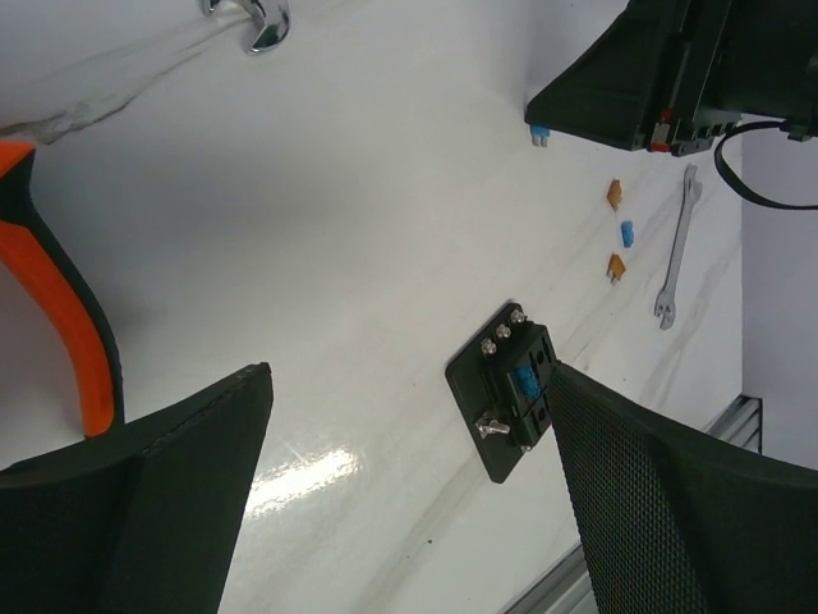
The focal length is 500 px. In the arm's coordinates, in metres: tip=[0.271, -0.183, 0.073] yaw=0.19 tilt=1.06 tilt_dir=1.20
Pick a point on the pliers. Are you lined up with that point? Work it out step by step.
Pliers: at (32, 255)
Where the gripper would land if lowered straight down: (278, 348)
Gap right in the picture ≈ -0.079 m
Gap up in the picture ≈ 0.033 m
Picture right, in the arm's axes = (cos(yaw), sin(yaw)) = (cos(0.19), sin(0.19)) = (0.982, 0.189)
Picture up, in the arm's axes = (-sin(yaw), cos(yaw)) = (-0.189, 0.982)
Move = gap right × picture right + gap up × picture up = -0.079 × (0.982, 0.189) + 0.033 × (-0.189, 0.982) = (-0.084, 0.017) m
Goal = tip + move = (0.271, -0.183) + (-0.084, 0.017) = (0.187, -0.166) m
Length of the move = √((-0.084)² + 0.017²) = 0.086 m
Lined up (within 0.02 m)? 0.086 ≥ 0.02, so no
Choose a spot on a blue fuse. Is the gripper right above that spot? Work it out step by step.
Blue fuse: at (629, 237)
Where the gripper would land if lowered straight down: (278, 348)
Gap right in the picture ≈ 0.308 m
Gap up in the picture ≈ 0.063 m
Picture right, in the arm's axes = (cos(yaw), sin(yaw)) = (cos(0.19), sin(0.19)) = (0.982, 0.189)
Picture up, in the arm's axes = (-sin(yaw), cos(yaw)) = (-0.189, 0.982)
Move = gap right × picture right + gap up × picture up = 0.308 × (0.982, 0.189) + 0.063 × (-0.189, 0.982) = (0.291, 0.120) m
Goal = tip + move = (0.271, -0.183) + (0.291, 0.120) = (0.562, -0.063) m
Length of the move = √(0.291² + 0.120²) = 0.315 m
Lined up (within 0.02 m)? 0.315 ≥ 0.02, so no
